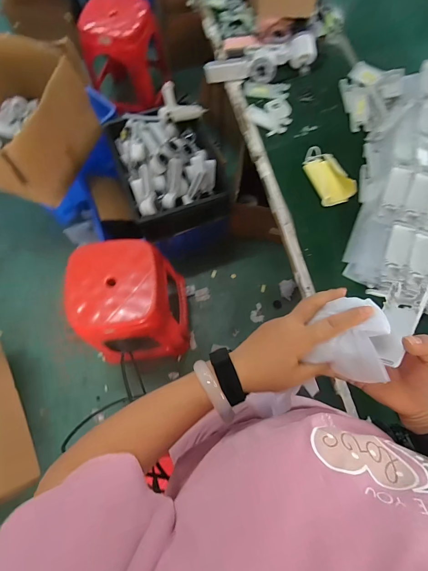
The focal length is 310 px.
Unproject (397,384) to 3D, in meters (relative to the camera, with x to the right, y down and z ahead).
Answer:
(0.206, 0.111, 0.347)

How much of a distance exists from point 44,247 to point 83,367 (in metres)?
0.631

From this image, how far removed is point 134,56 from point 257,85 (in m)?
1.064

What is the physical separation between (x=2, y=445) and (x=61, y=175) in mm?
933

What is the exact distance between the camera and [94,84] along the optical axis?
1.621 m

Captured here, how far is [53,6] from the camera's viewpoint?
175.2 centimetres

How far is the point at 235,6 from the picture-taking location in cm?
89.8

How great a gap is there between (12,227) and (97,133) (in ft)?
2.213

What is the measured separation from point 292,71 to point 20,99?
100.2cm

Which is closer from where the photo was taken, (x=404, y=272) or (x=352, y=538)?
(x=352, y=538)

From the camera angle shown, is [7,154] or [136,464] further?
[7,154]

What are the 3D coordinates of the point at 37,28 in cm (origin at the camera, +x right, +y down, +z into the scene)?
(-102.9, -149.7, 180.0)

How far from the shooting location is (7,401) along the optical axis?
1.080m

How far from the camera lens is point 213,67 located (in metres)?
0.795

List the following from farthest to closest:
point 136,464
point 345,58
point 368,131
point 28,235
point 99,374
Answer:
1. point 28,235
2. point 99,374
3. point 345,58
4. point 368,131
5. point 136,464

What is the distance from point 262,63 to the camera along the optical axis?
759mm

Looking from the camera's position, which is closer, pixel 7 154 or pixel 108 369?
pixel 7 154

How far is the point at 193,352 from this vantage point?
4.531ft

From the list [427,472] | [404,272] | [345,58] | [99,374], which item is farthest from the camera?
[99,374]

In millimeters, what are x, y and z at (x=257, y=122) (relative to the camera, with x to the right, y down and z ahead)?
(105, -399, 755)

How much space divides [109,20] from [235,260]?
3.993ft

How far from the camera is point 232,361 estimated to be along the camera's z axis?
33.7 centimetres

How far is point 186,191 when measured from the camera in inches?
44.50
